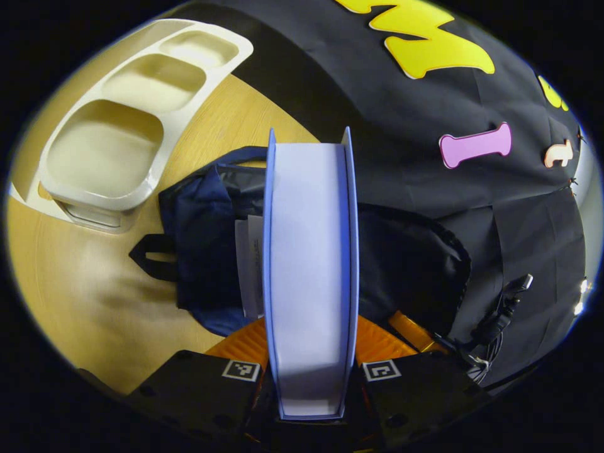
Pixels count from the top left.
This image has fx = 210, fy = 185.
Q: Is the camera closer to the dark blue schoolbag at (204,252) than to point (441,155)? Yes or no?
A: yes
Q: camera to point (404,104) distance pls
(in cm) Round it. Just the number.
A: 35
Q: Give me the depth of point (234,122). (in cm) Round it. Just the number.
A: 32
